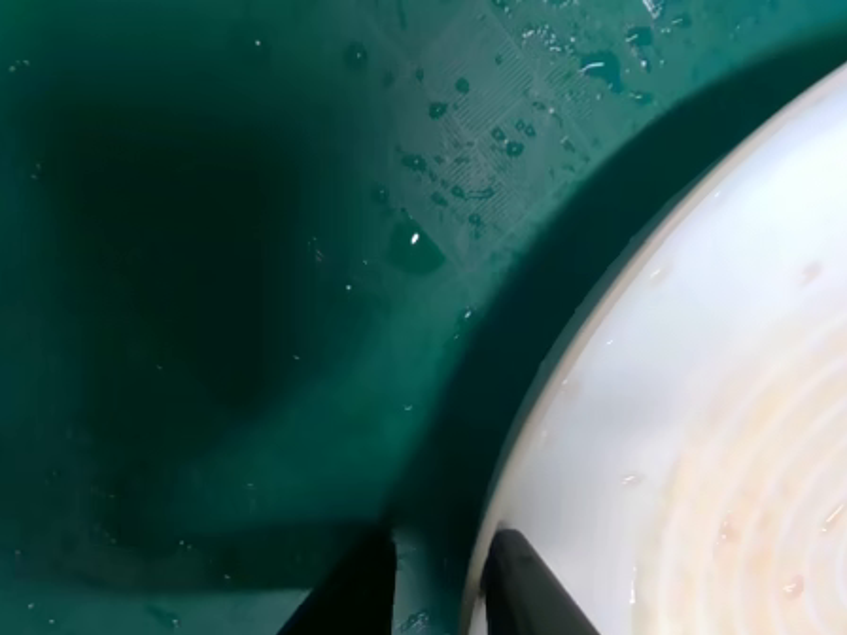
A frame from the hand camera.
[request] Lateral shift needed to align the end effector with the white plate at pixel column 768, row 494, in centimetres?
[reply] About 5.7cm right.
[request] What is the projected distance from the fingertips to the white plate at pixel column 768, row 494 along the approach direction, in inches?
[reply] 0.5in more.
